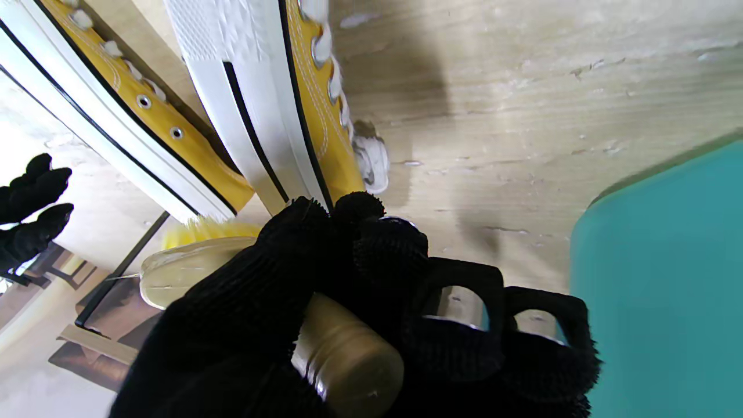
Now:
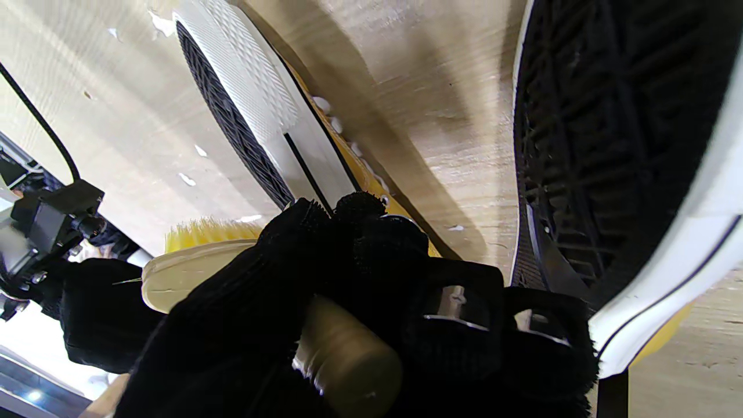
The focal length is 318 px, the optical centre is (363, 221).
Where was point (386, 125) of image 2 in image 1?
[135, 22]
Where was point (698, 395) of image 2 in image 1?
hidden
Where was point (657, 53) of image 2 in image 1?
moved
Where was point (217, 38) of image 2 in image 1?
out of view
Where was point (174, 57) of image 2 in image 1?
out of view
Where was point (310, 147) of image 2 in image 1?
[30, 32]
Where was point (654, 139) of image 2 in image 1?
moved
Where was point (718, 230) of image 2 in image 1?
[213, 66]
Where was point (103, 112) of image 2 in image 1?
out of view
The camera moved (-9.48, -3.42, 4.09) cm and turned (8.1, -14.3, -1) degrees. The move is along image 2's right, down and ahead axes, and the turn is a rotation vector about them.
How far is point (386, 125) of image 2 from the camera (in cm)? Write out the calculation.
In image 1: (135, 22)
Lens distortion: small
Without the rotation = (135, 22) rotated by (-8.1, 14.3, 1) degrees = (252, 97)
Parallax in x = 252 - 386 = -134 px
Pixels from centre = 252 - 363 = -111 px
Depth = (focal length × move right - pixels from centre × move ahead) / parallax = (318 × (-9.48) - (-111) × 4.09) / (-134) = (-3014.64 - (-453.99)) / (-134) = -2560.65 / (-134) = 19.1 cm
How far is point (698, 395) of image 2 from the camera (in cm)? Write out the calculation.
In image 1: hidden, so can't triangulate
Depth ≈ 23.1 cm
